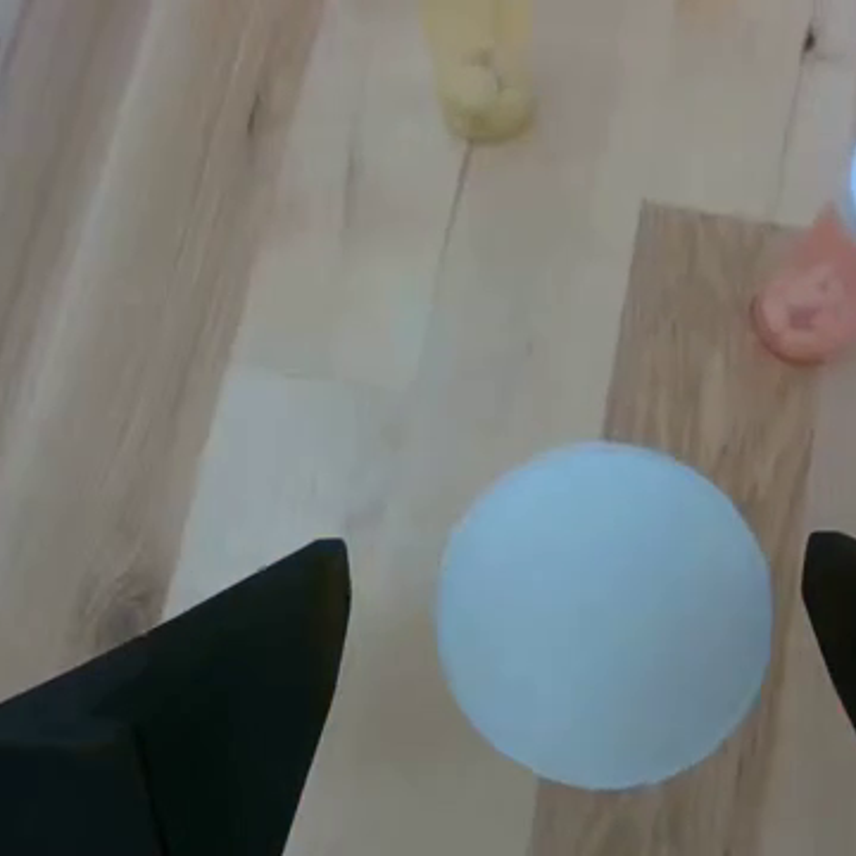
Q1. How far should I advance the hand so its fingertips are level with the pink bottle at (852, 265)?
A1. Still 3.3 cm.

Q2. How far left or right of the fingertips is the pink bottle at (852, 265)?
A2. That's 4.8 cm right.

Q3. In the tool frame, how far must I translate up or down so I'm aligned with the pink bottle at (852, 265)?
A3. The gripper should go 3.9 cm up.

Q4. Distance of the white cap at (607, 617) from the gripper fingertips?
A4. About 1.0 cm.

